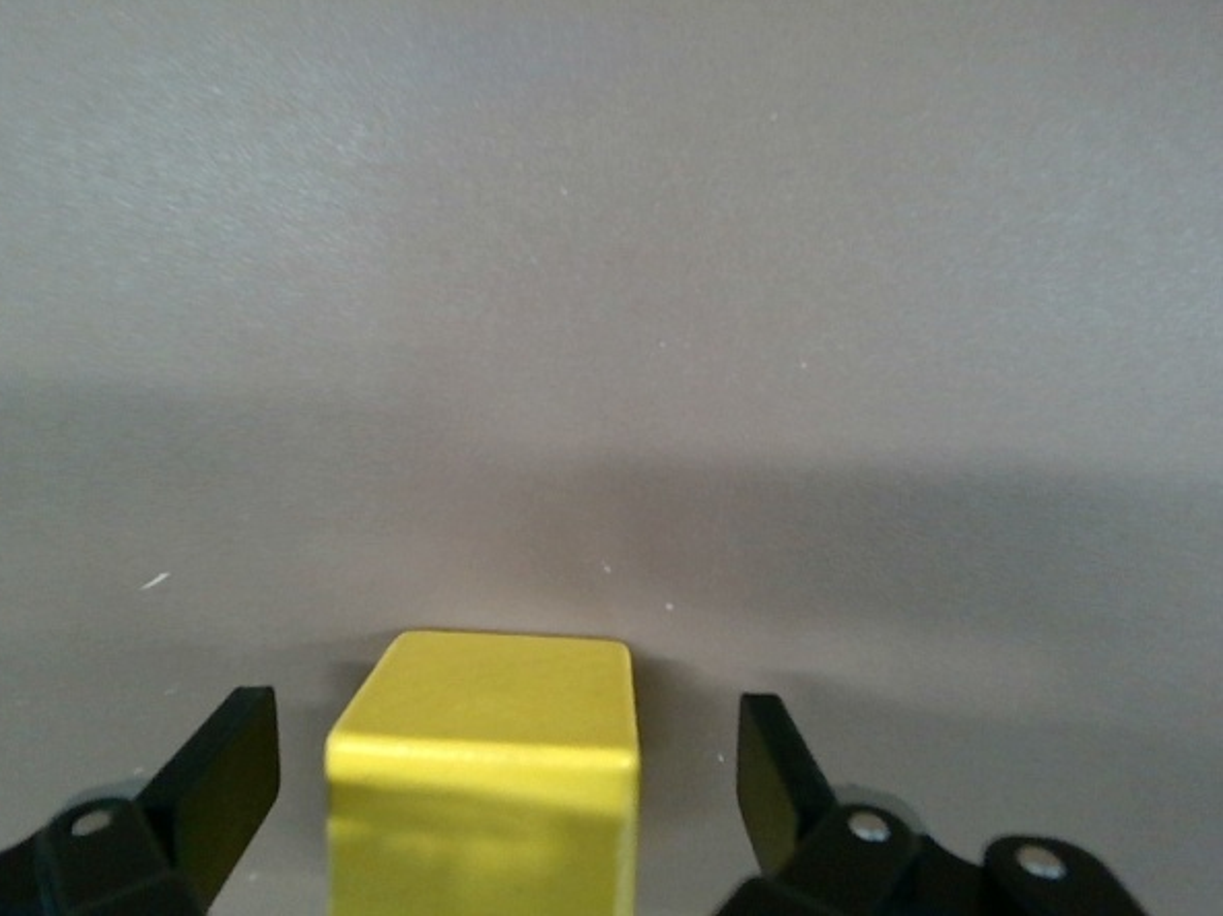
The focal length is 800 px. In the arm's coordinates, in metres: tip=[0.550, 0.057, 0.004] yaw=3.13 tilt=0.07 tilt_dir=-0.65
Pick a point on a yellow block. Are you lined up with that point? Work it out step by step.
Yellow block: at (483, 760)
Spot straight below the gripper: (515, 714)
Error right in the picture ≈ -0.001 m
Error up in the picture ≈ 0.008 m, after correcting for the viewing angle (in raw pixels, the point is below the landing spot)
Picture right, in the arm's axes = (cos(yaw), sin(yaw)) = (cos(3.13), sin(3.13)) = (-1.000, 0.012)
Picture up, in the arm's axes = (-sin(yaw), cos(yaw)) = (-0.012, -1.000)
Move = error right × picture right + error up × picture up = -0.001 × (-1.000, 0.012) + 0.008 × (-0.012, -1.000) = (0.001, -0.008) m
New position = tip + move = (0.550, 0.057) + (0.001, -0.008) = (0.551, 0.049) m
Distance to move = √(0.001² + (-0.008)²) = 0.008 m
Lined up (within 0.02 m)? 0.008 < 0.02, so yes
